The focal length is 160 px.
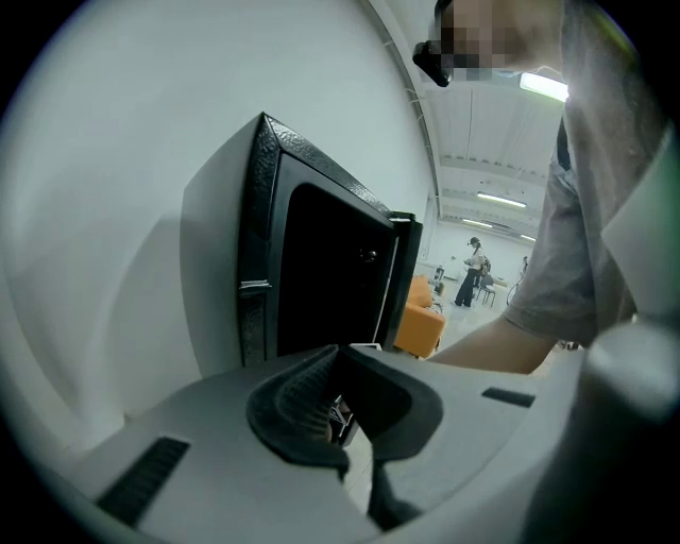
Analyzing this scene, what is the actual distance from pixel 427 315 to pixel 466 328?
5.489ft

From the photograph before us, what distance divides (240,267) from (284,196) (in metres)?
0.056

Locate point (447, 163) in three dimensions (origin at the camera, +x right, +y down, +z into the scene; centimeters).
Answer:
(199.0, -196.0, 226.6)

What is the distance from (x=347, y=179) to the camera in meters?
0.157

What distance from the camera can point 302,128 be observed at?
1.518ft

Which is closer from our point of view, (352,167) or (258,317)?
(258,317)

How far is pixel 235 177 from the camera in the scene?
7.6 centimetres

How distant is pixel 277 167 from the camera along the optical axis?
9.1 centimetres

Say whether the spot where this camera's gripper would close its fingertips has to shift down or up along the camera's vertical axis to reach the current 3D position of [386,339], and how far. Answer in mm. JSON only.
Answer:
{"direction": "down", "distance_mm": 138}

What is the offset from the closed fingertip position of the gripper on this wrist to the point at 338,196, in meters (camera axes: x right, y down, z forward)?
(-0.008, -0.128, 0.043)

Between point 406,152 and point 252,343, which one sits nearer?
point 252,343

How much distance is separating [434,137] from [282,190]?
2735 mm

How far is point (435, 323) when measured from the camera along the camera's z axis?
107.8cm

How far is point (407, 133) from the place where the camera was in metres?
1.284

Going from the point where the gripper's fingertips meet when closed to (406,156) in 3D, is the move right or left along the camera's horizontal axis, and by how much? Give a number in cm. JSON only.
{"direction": "right", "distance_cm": 70.3}

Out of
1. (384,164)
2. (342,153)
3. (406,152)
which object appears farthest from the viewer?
(406,152)

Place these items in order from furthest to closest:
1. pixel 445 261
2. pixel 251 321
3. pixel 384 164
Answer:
pixel 445 261 → pixel 384 164 → pixel 251 321

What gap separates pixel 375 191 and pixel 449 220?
511.6 centimetres

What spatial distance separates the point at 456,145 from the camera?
182.3cm

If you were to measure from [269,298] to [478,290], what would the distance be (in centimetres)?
503.5

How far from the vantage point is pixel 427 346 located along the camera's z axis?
3.676 ft

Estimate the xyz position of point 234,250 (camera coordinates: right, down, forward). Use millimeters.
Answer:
(-65, -12, 89)

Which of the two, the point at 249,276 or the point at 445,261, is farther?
the point at 445,261

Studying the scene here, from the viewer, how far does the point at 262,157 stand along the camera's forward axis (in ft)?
0.266

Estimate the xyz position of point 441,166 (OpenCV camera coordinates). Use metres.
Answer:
(1.894, -1.922, 2.351)

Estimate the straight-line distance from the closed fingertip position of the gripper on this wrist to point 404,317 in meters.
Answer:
1.283

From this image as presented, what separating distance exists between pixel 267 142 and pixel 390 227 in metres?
0.295
